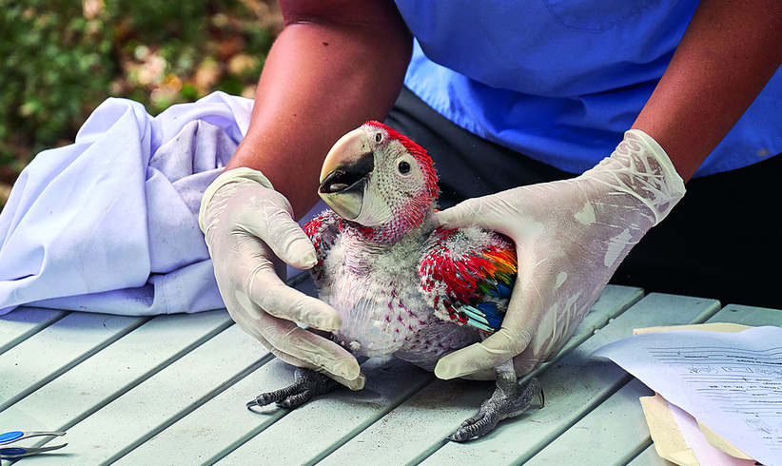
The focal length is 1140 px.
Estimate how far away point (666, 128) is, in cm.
76.5
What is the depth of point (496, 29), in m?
0.835
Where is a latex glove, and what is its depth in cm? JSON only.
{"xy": [564, 247], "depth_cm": 74.2}
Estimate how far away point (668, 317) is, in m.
0.828
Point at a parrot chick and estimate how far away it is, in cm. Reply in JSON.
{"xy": [404, 270], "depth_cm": 72.0}
